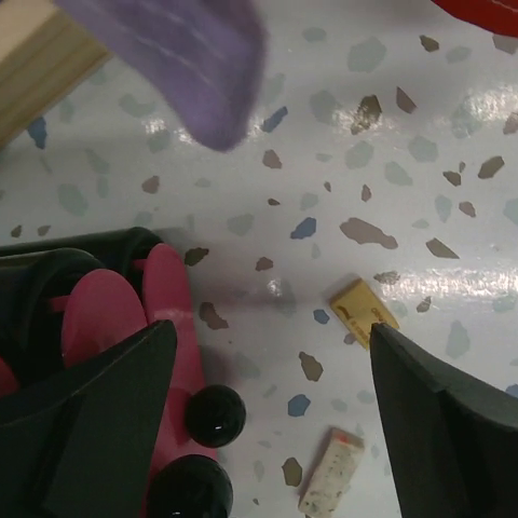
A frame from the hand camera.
The gripper's remaining advance to be level with the tan block at (358, 308) is 1.8 inches.
Distance from the claw tips to the pale block at (331, 471) is estimated at 5.3 inches.
To be in line with the tan block at (358, 308), the fingertips should slide 1.6 inches right.
